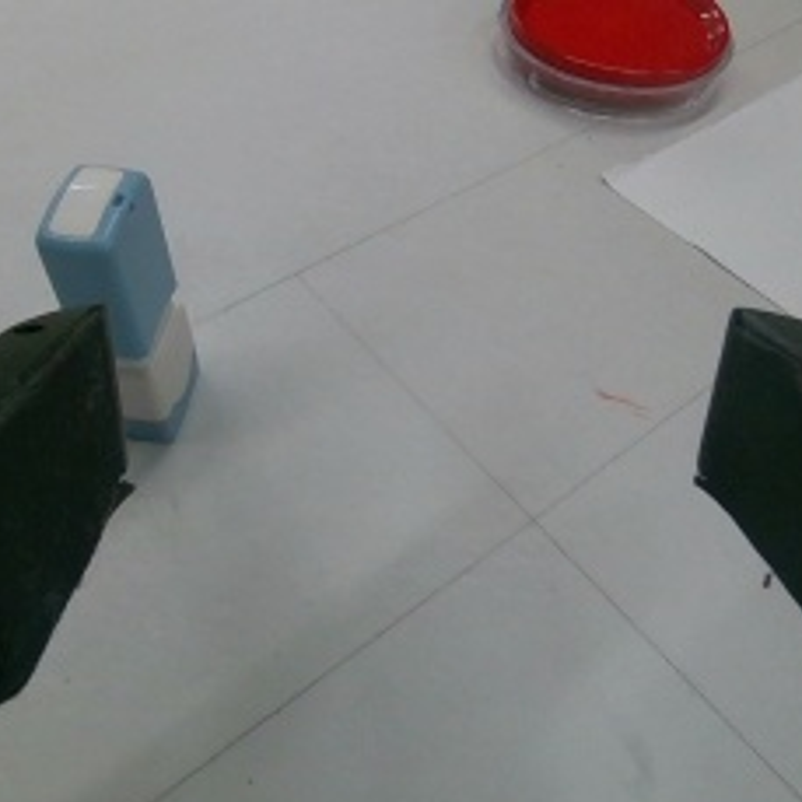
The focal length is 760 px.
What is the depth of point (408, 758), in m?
0.14
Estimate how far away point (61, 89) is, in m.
0.25
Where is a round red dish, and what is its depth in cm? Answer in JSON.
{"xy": [618, 54], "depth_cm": 25.0}
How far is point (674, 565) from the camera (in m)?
0.16
